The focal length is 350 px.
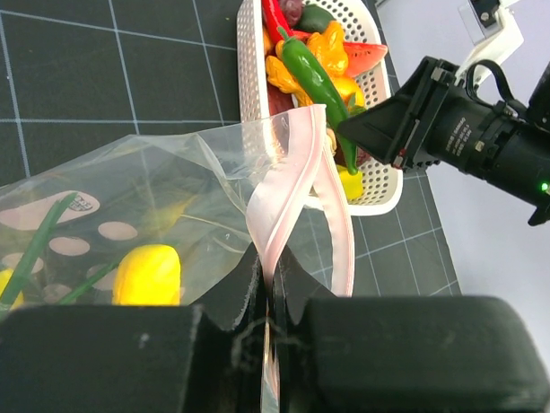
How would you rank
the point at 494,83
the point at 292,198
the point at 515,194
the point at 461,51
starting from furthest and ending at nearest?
the point at 461,51 > the point at 494,83 > the point at 515,194 > the point at 292,198

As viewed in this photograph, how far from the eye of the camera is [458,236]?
2.343 feet

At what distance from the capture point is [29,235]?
0.286 metres

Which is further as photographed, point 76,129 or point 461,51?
point 461,51

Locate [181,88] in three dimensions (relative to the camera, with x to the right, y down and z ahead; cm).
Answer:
(-11.2, -14.1, 42.1)

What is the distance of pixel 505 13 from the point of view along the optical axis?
26.5 cm

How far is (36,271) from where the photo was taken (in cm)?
28.2

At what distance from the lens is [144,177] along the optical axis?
0.340 metres

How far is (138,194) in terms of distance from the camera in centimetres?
33.3

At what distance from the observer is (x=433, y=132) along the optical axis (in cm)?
30.1

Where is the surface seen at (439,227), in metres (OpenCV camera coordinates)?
(0.327, 0.042, 0.695)

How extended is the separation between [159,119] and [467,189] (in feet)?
1.980

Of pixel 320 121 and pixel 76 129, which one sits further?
pixel 76 129

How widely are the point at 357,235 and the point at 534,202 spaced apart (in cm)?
29.5

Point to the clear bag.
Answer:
(170,168)

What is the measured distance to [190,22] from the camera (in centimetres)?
45.2

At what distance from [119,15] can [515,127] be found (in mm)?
412

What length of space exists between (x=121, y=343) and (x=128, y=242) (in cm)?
30.3
